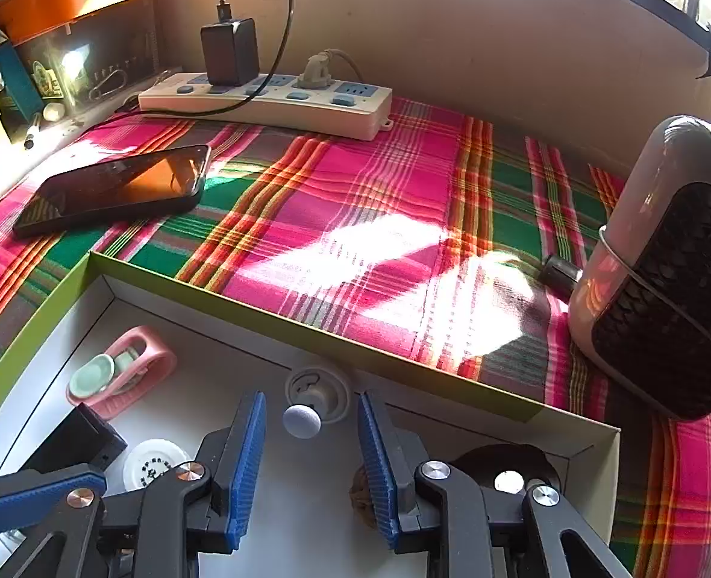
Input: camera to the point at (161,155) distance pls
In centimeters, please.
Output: 24.3 cm
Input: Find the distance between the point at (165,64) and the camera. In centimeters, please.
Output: 44.1 cm
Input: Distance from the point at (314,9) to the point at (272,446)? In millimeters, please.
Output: 446 mm
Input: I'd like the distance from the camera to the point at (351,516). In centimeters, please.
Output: 11.6 cm
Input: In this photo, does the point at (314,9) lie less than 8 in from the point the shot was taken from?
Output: No
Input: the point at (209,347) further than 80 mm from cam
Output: Yes
